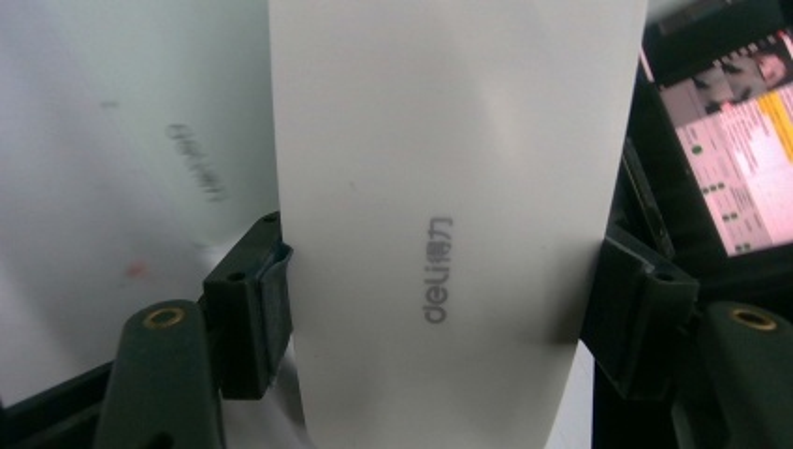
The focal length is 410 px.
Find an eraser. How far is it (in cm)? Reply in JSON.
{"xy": [449, 214], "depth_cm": 8.1}
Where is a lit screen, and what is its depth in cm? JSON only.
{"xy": [730, 141], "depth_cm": 121.7}
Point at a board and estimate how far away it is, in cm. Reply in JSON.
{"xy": [120, 188], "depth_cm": 10.0}
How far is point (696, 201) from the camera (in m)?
1.272
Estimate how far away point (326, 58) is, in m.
0.074
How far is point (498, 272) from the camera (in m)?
0.084
